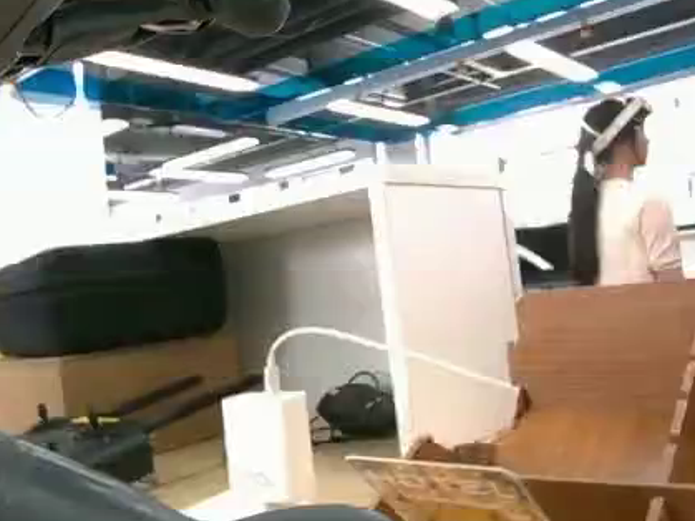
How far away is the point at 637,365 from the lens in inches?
12.84

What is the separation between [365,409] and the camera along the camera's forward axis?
818 mm

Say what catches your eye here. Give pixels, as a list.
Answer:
- white charger block (269, 447)

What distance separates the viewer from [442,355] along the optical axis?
63.9 cm

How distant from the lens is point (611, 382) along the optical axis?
1.092ft

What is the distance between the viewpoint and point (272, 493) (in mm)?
456

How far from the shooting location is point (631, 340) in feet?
1.07
